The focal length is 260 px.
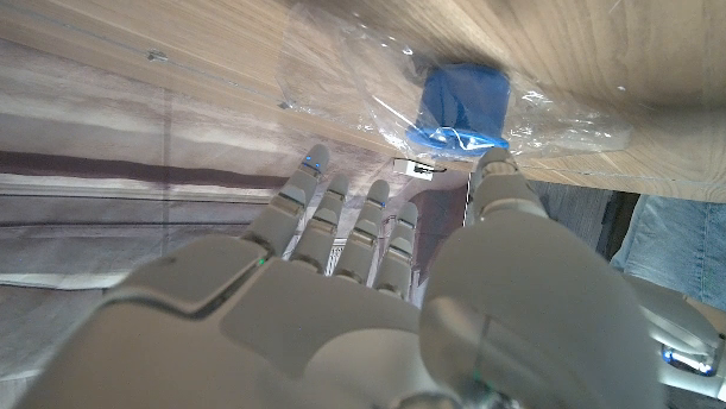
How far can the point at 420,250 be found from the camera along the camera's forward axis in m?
1.099

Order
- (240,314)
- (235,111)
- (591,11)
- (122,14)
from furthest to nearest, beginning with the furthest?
(235,111)
(122,14)
(591,11)
(240,314)

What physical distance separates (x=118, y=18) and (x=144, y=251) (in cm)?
47.2

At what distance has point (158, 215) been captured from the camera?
0.573m

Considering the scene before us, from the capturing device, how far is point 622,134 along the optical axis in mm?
254

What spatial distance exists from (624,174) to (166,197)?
0.859m

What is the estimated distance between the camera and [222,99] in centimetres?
53.6

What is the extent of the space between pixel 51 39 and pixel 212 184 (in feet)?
1.019

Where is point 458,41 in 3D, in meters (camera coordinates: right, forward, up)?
(0.058, 0.163, 0.092)

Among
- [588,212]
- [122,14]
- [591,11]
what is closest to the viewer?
[591,11]

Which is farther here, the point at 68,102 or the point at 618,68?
the point at 68,102

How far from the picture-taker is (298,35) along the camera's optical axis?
0.655ft

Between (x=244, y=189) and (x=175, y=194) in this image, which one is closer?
(x=175, y=194)

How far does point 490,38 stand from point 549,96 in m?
0.094

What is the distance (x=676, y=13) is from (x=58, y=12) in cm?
46.2

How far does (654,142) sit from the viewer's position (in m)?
0.256

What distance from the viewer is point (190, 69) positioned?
369mm

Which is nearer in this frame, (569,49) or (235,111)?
(569,49)

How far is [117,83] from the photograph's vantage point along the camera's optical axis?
517 mm

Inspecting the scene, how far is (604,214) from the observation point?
1.495 meters

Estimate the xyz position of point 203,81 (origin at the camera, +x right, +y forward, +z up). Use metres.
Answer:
(-0.252, 0.425, 0.179)

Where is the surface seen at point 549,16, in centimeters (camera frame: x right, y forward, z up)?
(8.8, 12.7, 8.2)

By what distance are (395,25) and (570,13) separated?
8.8 cm
